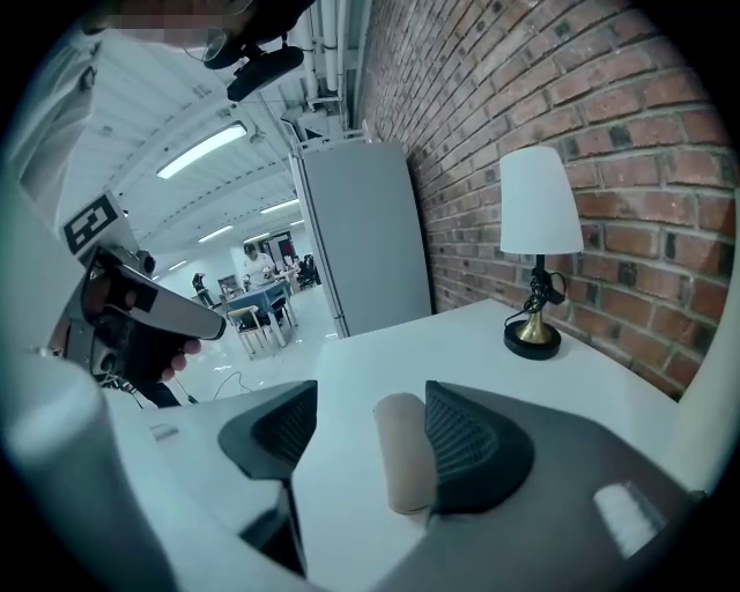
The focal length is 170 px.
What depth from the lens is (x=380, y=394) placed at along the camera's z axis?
1.019 ft

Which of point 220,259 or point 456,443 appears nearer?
point 456,443

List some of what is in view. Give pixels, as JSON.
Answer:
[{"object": "lamp", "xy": [539, 249]}]

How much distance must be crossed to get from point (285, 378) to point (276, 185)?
3662 millimetres

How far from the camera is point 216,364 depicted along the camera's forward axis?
6.476ft

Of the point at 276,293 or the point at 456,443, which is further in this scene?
the point at 276,293

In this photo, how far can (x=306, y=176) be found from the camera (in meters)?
0.702

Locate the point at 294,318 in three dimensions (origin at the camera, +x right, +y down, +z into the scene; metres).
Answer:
(-1.288, 0.374, 2.813)

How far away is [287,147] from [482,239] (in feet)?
11.055

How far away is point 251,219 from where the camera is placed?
3281 millimetres

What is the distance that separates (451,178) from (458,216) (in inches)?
6.12

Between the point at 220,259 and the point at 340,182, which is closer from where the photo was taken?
the point at 340,182

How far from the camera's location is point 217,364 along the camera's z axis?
1.978 meters

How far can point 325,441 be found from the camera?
0.232 m

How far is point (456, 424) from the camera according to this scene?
6.3cm

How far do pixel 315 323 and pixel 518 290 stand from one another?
106.50 inches

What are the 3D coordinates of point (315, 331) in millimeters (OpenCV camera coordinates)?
(-808, 510, 2469)

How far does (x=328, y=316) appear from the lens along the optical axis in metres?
2.896
